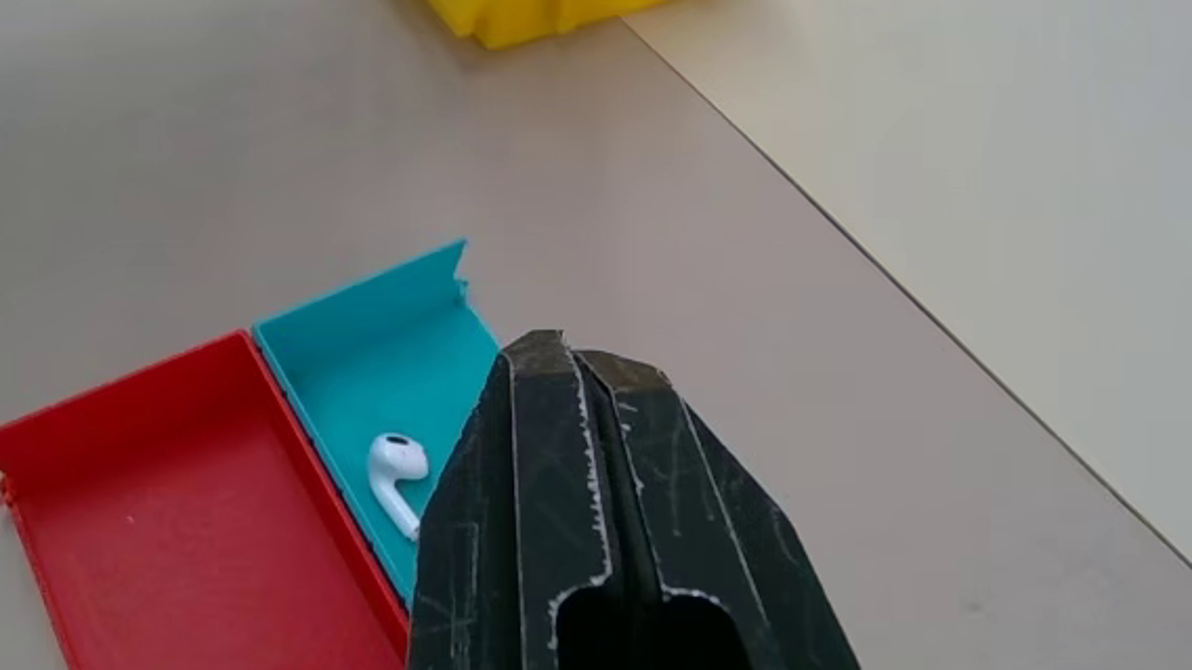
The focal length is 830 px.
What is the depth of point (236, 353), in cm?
22.8
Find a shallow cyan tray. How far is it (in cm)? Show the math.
Location: (210, 580)
Endpoints: (62, 645), (356, 528)
Size in pixels = √((356 − 62)² + (645 − 528)²) = 316 px
True size ≈ 7.8 cm
Depth = focal length × true size ÷ size in pixels = 830 × 7.8 ÷ 316 = 20.5 cm
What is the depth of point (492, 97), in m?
0.339
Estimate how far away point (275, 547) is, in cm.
22.3
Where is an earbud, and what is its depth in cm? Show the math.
Location: (397, 456)
Endpoints: (390, 516), (402, 435)
Size in pixels = √((402 − 390)² + (516 − 435)²) = 82 px
True size ≈ 2.4 cm
Depth = focal length × true size ÷ size in pixels = 830 × 2.4 ÷ 82 = 24.3 cm
